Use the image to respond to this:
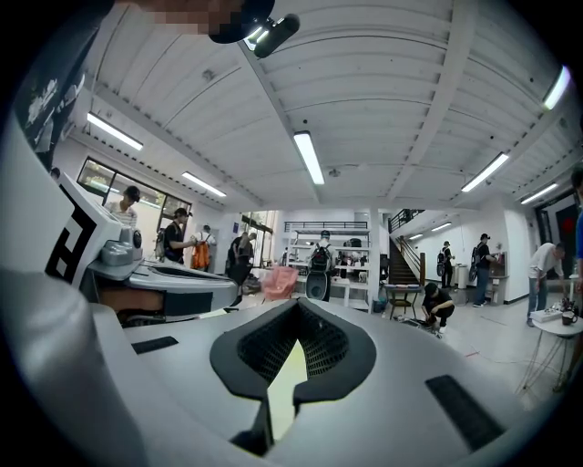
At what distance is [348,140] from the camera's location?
5.717 feet

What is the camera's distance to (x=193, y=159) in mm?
2047

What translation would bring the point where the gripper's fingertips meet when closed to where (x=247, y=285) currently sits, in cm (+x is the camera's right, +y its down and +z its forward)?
(-150.3, 147.8, 366.8)

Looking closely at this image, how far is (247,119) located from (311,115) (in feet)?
2.81

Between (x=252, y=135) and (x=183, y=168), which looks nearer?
(x=252, y=135)

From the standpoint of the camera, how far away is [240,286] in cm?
201.0

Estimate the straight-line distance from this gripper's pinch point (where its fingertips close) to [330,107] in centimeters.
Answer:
197.4

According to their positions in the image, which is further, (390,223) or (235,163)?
(390,223)

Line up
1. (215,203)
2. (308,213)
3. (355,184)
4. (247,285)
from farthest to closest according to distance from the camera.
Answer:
(308,213) > (215,203) > (247,285) > (355,184)

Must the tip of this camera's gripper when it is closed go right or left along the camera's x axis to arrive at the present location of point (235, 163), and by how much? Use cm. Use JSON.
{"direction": "left", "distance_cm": 126.8}

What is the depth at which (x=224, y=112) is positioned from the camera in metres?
1.34

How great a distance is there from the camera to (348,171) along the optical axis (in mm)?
2467

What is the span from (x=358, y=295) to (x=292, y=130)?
385.4 cm

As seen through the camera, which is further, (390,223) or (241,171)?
(390,223)

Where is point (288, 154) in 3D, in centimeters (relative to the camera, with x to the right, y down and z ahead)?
(-17.8, -135.7, 218.9)

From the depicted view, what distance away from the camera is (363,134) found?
1596 millimetres

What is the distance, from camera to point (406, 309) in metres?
2.40

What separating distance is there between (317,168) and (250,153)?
1.23 meters

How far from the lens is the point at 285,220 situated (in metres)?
5.49

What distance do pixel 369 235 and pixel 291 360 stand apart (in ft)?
11.04

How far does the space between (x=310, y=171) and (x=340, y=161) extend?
26.14 inches

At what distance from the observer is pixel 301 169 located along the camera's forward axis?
7.463 feet

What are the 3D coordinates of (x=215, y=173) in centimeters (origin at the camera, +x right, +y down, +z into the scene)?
(-181.0, -129.1, 259.6)

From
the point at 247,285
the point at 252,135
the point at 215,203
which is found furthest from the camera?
the point at 215,203

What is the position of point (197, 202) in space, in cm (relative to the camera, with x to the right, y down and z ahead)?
(-333.9, -102.2, 388.1)

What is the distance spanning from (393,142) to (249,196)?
11.727ft

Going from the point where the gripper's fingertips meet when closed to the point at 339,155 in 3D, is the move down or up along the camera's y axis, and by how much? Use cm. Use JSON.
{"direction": "up", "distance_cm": 136.6}
